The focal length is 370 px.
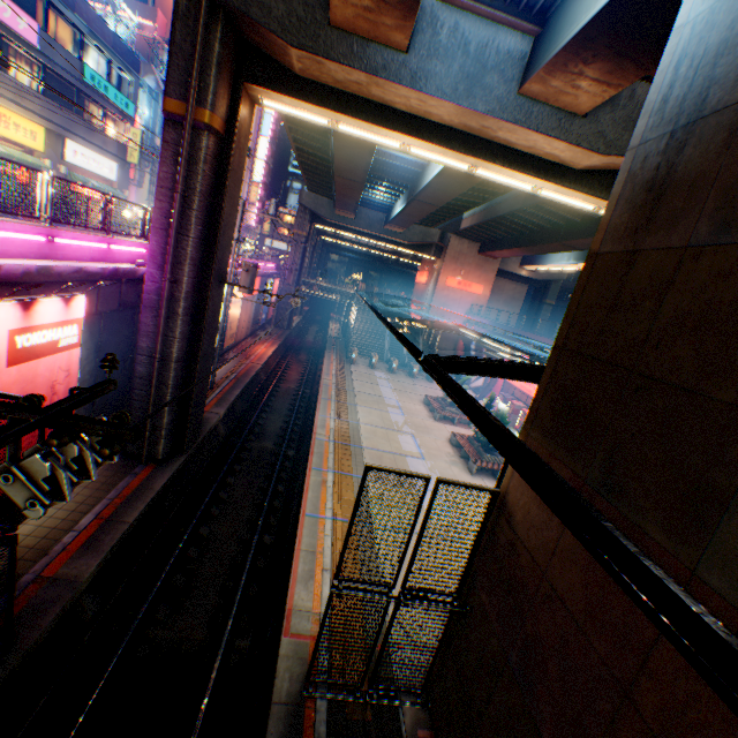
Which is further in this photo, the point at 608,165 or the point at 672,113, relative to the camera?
the point at 608,165

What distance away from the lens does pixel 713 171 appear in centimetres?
403

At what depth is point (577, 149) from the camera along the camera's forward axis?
11.0 metres

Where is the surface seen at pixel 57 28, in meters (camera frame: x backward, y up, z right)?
(-20.59, 19.02, -17.41)

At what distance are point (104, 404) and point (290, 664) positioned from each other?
10.1 m

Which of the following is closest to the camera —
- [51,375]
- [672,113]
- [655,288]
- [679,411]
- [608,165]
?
[679,411]

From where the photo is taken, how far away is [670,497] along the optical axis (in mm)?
3684

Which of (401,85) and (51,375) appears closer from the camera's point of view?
(51,375)

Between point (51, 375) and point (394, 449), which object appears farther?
point (394, 449)

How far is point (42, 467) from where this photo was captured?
264 centimetres

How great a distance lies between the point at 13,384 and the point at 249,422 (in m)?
13.1

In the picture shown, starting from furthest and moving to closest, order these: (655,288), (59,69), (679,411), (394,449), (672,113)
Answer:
1. (59,69)
2. (394,449)
3. (672,113)
4. (655,288)
5. (679,411)

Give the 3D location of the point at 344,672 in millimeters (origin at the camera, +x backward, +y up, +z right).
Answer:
(-7332, -6037, -493)

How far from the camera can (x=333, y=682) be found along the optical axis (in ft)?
24.0

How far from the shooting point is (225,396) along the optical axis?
20.0 meters

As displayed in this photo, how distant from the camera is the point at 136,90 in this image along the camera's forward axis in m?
27.6

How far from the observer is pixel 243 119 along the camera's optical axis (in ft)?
38.1

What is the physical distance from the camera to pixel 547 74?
9.39 m

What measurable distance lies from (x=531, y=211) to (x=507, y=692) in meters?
27.8

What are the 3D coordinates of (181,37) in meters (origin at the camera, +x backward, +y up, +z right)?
(-9.88, 8.87, -5.01)

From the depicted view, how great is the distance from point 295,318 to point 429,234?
22885mm

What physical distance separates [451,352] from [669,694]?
42.8m

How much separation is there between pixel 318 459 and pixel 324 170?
931 inches
